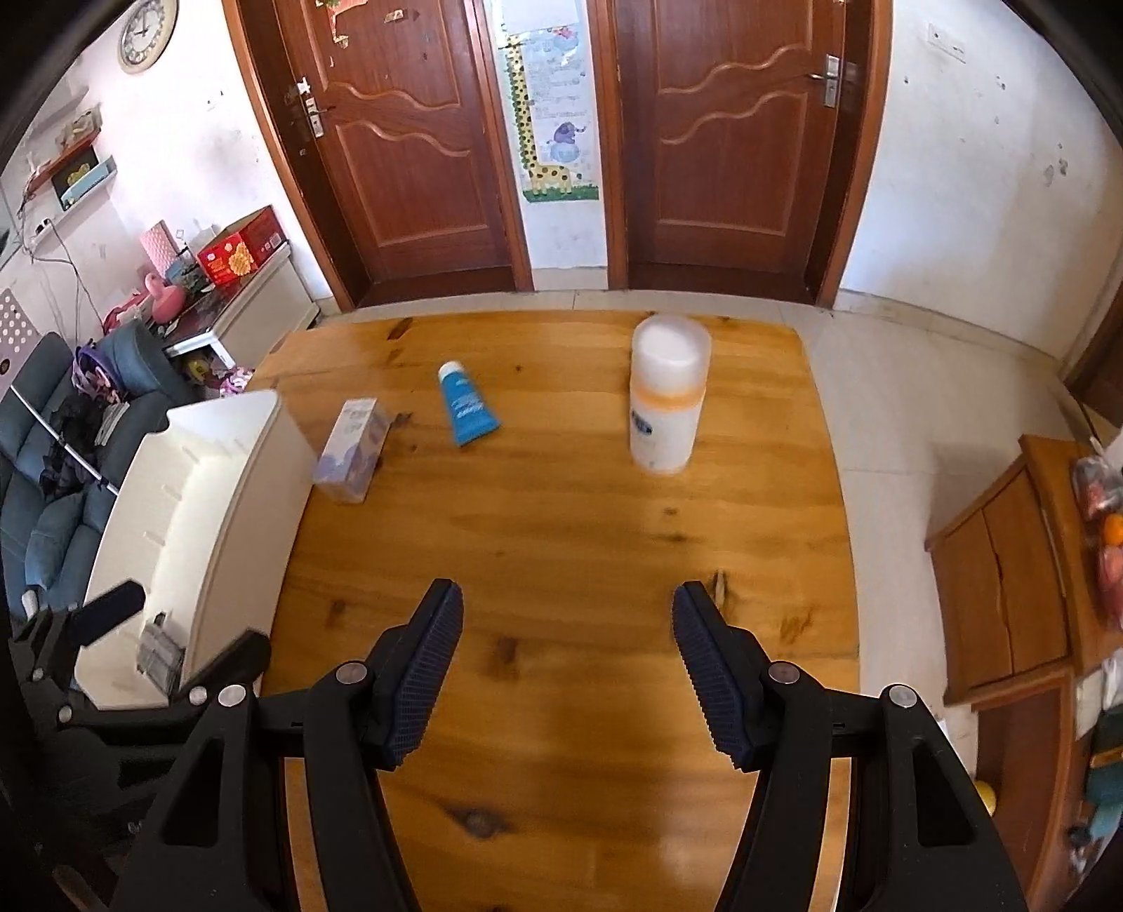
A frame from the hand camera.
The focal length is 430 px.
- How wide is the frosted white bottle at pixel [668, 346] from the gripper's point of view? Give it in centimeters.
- 4.4 centimeters
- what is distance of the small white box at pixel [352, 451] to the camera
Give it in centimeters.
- 30.9 centimeters
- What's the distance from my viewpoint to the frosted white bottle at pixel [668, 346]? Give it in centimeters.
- 22.4 centimeters
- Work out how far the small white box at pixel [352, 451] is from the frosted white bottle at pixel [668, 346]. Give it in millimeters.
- 246 millimeters
